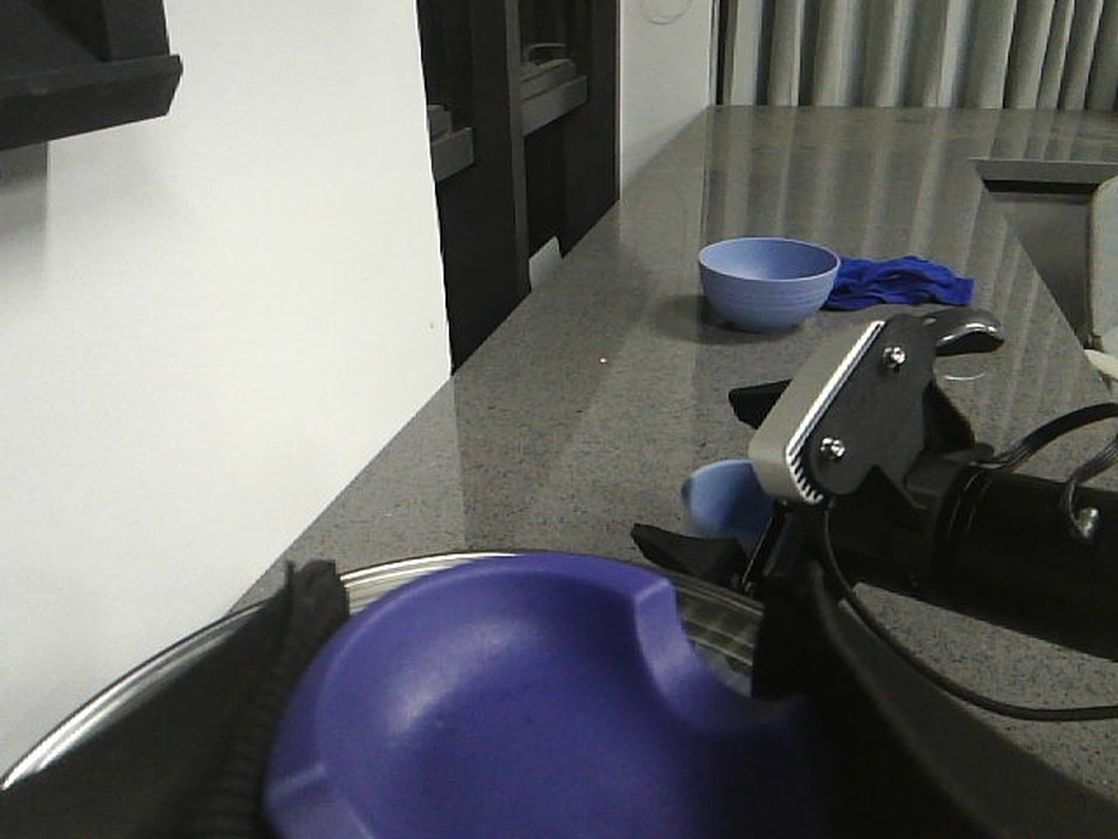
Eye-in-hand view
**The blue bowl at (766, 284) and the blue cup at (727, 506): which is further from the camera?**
The blue bowl.

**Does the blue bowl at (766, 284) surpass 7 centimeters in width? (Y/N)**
Y.

